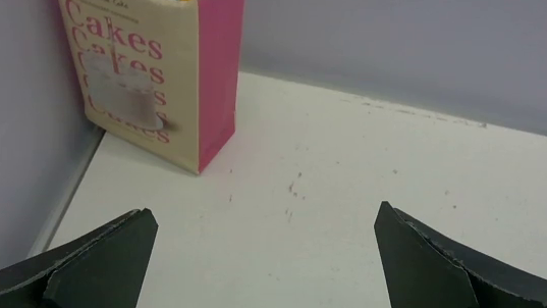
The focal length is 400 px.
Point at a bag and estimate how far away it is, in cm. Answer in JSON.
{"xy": [157, 58], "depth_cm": 44.5}
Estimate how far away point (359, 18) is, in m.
0.664
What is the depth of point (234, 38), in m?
0.504
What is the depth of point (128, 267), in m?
0.130
